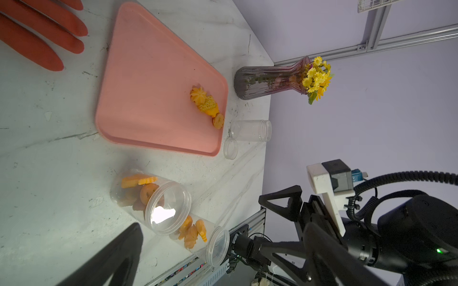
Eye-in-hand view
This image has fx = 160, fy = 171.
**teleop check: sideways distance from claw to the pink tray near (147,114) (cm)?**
Left by 14.6 centimeters

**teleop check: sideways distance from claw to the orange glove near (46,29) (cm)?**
Left by 20.4 centimeters

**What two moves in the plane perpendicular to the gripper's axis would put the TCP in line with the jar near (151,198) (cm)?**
Left by 9.2 centimeters, down by 6.3 centimeters

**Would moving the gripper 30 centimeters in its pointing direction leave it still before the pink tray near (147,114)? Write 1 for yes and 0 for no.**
0

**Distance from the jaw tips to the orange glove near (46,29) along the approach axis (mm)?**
156 millimeters

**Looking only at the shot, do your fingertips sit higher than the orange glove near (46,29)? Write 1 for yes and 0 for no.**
0

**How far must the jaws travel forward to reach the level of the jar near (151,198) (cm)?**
8.8 centimeters

